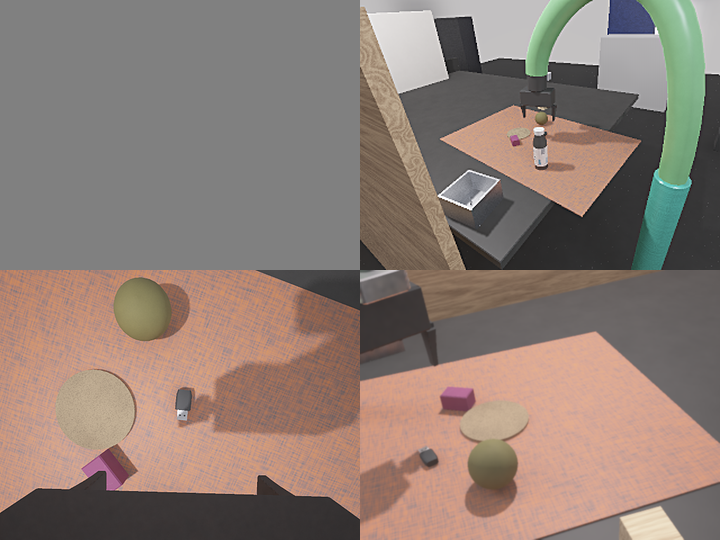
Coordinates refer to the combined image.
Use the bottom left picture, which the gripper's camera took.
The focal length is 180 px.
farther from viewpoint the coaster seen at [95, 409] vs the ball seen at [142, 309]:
The coaster
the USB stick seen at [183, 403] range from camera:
210 millimeters
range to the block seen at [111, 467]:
208 millimeters
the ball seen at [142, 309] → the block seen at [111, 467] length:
167 millimeters
